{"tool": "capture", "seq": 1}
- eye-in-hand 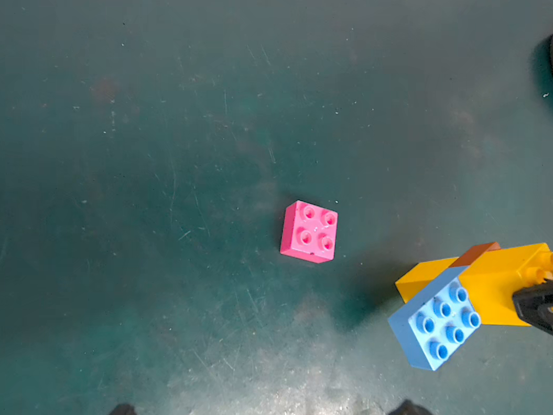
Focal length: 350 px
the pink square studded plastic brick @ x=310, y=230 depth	23.0 centimeters.
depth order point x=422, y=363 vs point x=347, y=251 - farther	Point x=347, y=251.
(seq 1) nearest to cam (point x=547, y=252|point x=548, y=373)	Point x=547, y=252.
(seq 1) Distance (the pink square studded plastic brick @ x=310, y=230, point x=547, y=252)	13.5 centimeters.
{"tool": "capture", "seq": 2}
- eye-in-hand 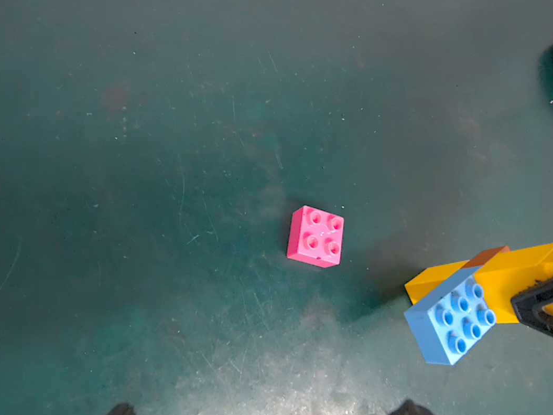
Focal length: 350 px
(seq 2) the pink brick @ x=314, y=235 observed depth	23.0 centimeters.
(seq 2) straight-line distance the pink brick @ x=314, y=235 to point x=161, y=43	16.1 centimeters.
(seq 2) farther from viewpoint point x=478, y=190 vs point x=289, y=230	Point x=478, y=190.
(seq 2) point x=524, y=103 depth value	38.9 centimeters.
